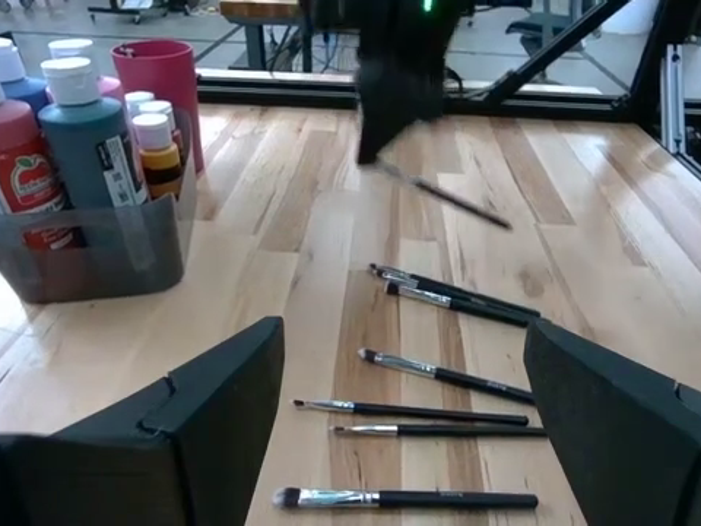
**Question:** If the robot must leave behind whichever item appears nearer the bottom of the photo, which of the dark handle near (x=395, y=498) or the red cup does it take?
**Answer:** The red cup

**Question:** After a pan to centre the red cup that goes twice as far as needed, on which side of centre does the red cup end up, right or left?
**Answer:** Right

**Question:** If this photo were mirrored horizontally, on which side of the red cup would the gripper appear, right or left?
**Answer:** Left

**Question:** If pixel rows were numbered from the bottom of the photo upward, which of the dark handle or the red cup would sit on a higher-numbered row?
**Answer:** The red cup

